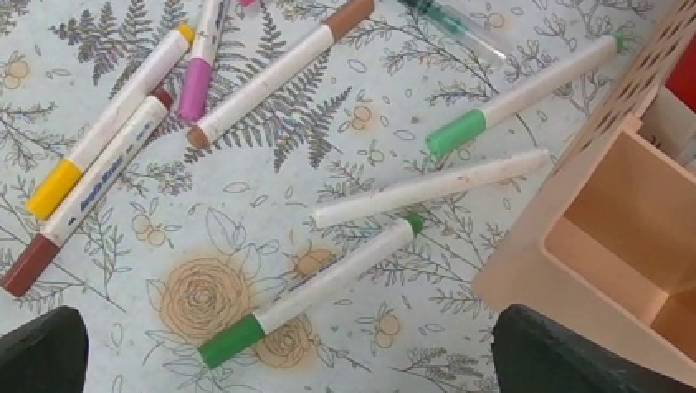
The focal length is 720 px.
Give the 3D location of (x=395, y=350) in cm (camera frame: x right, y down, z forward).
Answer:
(2.2, 7.4, 33.9)

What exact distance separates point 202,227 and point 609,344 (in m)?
0.189

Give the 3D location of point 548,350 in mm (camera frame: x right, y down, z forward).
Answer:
(33, 26, 120)

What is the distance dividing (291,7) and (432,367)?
202 millimetres

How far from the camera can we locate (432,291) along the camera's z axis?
1.150 ft

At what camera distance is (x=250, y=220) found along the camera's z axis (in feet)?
1.146

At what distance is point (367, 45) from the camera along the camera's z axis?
1.270 ft

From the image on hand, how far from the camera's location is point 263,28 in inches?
15.03

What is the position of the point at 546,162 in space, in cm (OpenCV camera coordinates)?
(10.1, -1.7, 37.7)

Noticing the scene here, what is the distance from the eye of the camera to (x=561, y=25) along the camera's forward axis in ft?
1.330

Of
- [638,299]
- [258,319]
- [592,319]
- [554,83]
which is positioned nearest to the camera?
[592,319]

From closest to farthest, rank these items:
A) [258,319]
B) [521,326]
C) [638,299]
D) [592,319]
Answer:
[521,326] < [592,319] < [258,319] < [638,299]

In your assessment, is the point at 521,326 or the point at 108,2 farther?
the point at 108,2

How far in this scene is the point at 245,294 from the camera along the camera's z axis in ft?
1.109

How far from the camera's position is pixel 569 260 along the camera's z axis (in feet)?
1.182

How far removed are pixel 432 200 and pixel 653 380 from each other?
262 millimetres

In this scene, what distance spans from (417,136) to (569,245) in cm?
9.3

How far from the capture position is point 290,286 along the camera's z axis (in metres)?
0.342

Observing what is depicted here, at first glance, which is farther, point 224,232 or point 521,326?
point 224,232

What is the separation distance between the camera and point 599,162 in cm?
28.5

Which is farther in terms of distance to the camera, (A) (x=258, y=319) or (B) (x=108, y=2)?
(B) (x=108, y=2)

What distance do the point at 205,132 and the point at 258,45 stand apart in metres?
0.061

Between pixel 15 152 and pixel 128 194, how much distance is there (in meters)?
0.060
